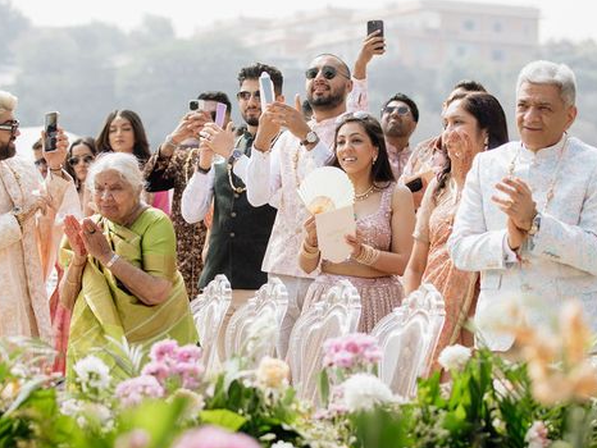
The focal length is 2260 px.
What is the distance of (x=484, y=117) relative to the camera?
27.0 feet

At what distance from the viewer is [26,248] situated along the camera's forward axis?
925cm

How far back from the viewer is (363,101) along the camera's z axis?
1019 cm

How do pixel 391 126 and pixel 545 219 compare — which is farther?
pixel 391 126

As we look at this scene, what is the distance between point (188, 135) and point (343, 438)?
6301 millimetres

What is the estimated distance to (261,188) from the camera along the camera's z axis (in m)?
9.50

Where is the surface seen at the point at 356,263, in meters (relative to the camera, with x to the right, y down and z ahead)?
(0.22, 0.15, 8.44)

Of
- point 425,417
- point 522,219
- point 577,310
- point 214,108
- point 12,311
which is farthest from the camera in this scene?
point 214,108

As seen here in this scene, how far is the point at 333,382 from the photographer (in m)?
5.25

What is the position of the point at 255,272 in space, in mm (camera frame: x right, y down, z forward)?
(-191, 214, 10044)

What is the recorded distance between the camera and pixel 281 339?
8.57 meters

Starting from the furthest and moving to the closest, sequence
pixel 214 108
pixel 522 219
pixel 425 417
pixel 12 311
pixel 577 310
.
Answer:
pixel 214 108, pixel 12 311, pixel 522 219, pixel 425 417, pixel 577 310

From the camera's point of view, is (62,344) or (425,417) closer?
(425,417)

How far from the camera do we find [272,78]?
436 inches

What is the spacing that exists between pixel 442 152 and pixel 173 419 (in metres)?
5.92

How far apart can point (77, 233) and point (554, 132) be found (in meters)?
1.91

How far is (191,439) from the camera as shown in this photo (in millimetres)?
2747

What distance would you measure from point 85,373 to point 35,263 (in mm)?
4547

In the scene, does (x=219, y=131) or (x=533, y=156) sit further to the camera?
(x=219, y=131)

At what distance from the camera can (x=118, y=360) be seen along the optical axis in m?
5.27

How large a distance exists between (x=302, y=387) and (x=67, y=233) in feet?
4.02

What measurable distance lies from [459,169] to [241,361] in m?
3.26

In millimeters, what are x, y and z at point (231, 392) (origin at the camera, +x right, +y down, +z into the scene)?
(-143, 359, 4800)
